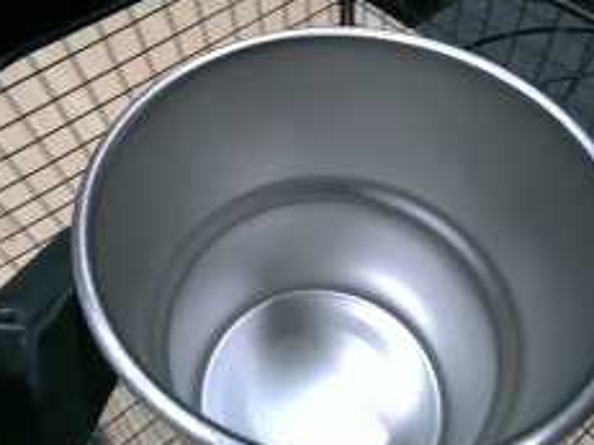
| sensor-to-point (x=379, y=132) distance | 10.6 centimeters. |
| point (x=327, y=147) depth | 11.0 centimeters. |
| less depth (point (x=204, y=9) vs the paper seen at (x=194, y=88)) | Not found. |
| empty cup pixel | (x=356, y=284) |
